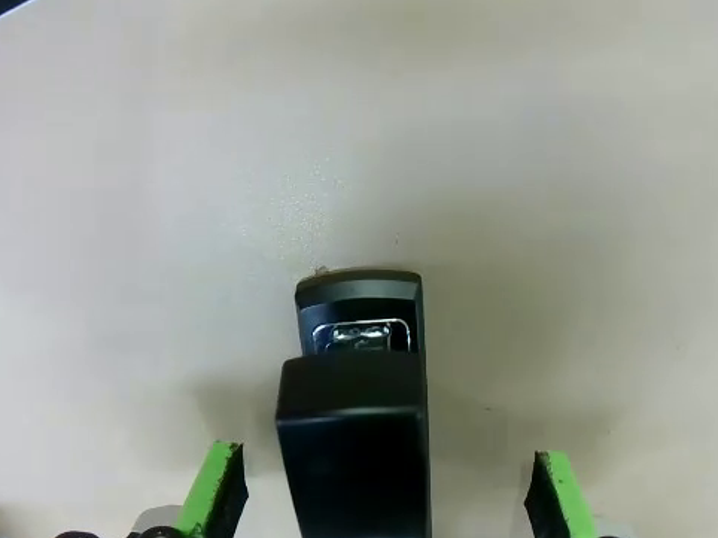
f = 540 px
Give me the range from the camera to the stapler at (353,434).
The stapler at (353,434) sits about 9.6 cm away.
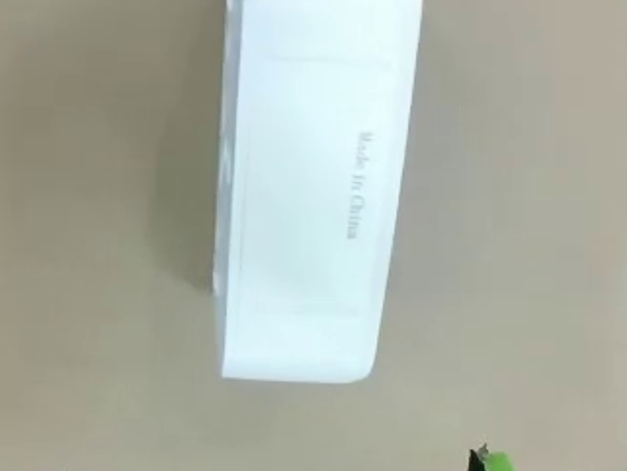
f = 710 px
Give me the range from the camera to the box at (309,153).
The box at (309,153) sits about 19.1 cm away.
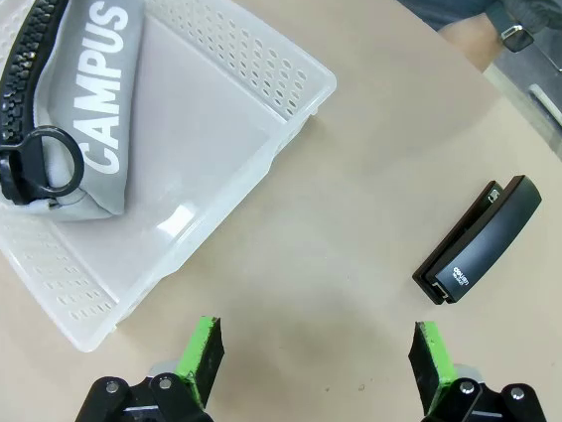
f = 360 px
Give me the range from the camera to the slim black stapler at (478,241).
The slim black stapler at (478,241) sits about 22.9 cm away.
